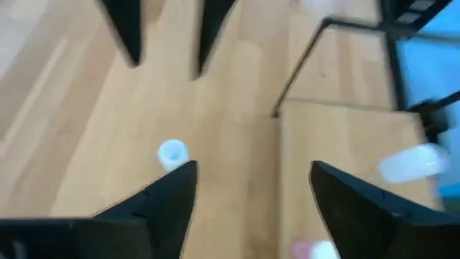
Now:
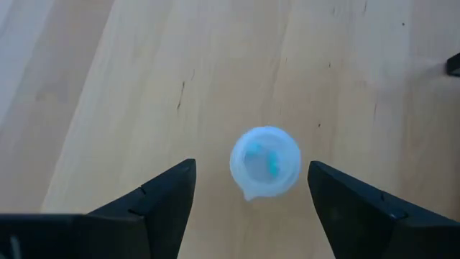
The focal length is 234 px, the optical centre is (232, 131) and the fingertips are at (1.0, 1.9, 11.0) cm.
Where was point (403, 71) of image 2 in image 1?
[253, 115]
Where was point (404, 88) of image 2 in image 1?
[253, 123]
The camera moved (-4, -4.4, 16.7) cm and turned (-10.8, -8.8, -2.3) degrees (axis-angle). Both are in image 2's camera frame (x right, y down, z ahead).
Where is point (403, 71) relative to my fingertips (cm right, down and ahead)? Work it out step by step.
In image 1: (253, 115)
Lens distortion: small
Without the rotation = (253, 115) rotated by (10.8, 8.8, 2.3) degrees = (293, 70)
Parallax in x = 293 - 403 = -110 px
Pixels from centre = 293 - 232 = 61 px
Depth = (focal length × move right - pixels from centre × move ahead) / parallax = (234 × (-4) - 61 × 16.7) / (-110) = (-936 - 1018.7) / (-110) = -1954.7 / (-110) = 17.8 cm
Right of the camera ≈ 13.3 cm
Down from the camera ≈ -4.6 cm
From the fingertips = (right, down, depth) - fingertips = (13.3, -4.6, 17.8) - (1.0, 1.9, 11.0) = (12.3, -6.5, 6.8) cm
If I closed now, would that point be between the fingertips? no
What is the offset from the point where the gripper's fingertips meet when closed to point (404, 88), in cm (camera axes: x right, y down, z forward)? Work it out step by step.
In image 1: (253, 123)
Lens distortion: small
Without the rotation = (253, 123) rotated by (10.8, 8.8, 2.3) degrees = (292, 79)
Parallax in x = 292 - 404 = -112 px
Pixels from centre = 292 - 232 = 60 px
Depth = (focal length × move right - pixels from centre × move ahead) / parallax = (234 × (-4) - 60 × 16.7) / (-112) = (-936 - 1002) / (-112) = -1938 / (-112) = 17.3 cm
Right of the camera ≈ 12.9 cm
Down from the camera ≈ -3.3 cm
From the fingertips = (right, down, depth) - fingertips = (12.9, -3.3, 17.3) - (1.0, 1.9, 11.0) = (11.9, -5.2, 6.3) cm
If I closed now, would that point be between the fingertips? no
